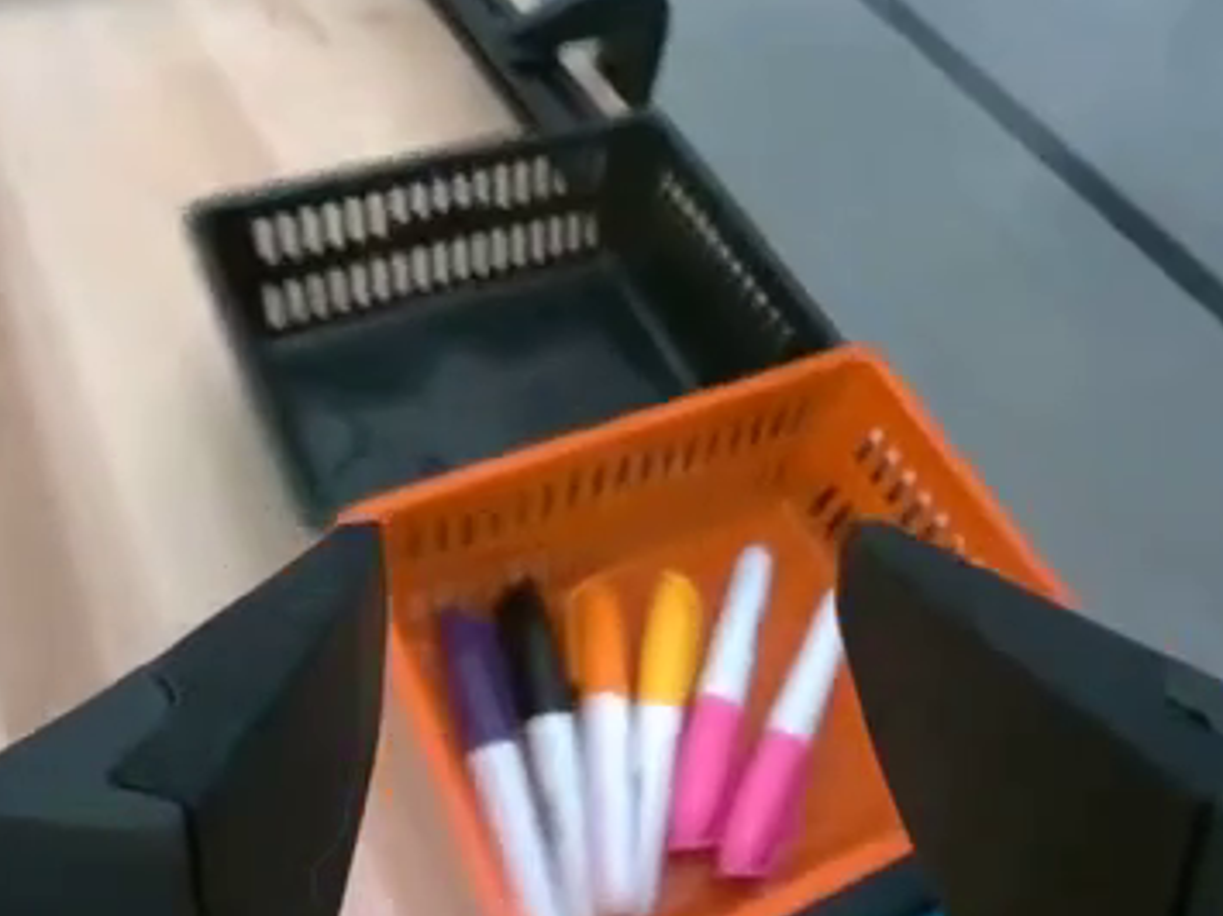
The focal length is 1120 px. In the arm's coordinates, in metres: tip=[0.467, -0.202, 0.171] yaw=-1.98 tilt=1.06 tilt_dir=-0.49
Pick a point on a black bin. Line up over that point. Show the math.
Black bin: pixel (501, 332)
Spot straight below the gripper: (463, 907)
Error right in the picture ~ 0.014 m
Error up in the picture ~ 0.187 m
Picture right, in the arm's axes = (cos(yaw), sin(yaw)) = (cos(-1.98), sin(-1.98)) = (-0.398, -0.917)
Picture up, in the arm's axes = (-sin(yaw), cos(yaw)) = (0.917, -0.398)
Move = error right * picture right + error up * picture up = 0.014 * (-0.398, -0.917) + 0.187 * (0.917, -0.398) = (0.166, -0.087) m
New position = tip + move = (0.467, -0.202) + (0.166, -0.087) = (0.633, -0.289) m
Length of the move = sqrt(0.166**2 + (-0.087)**2) = 0.187 m
Lined up already (within 0.02 m)? 0.187 >= 0.02, so no
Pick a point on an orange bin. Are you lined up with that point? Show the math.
Orange bin: pixel (683, 645)
Spot straight below the gripper: (463, 907)
Error right in the picture ~ 0.060 m
Error up in the picture ~ 0.074 m
Picture right, in the arm's axes = (cos(yaw), sin(yaw)) = (cos(-1.98), sin(-1.98)) = (-0.398, -0.917)
Picture up, in the arm's axes = (-sin(yaw), cos(yaw)) = (0.917, -0.398)
Move = error right * picture right + error up * picture up = 0.060 * (-0.398, -0.917) + 0.074 * (0.917, -0.398) = (0.044, -0.084) m
New position = tip + move = (0.467, -0.202) + (0.044, -0.084) = (0.511, -0.286) m
Length of the move = sqrt(0.044**2 + (-0.084)**2) = 0.095 m
Lined up (within 0.02 m)? 0.095 >= 0.02, so no
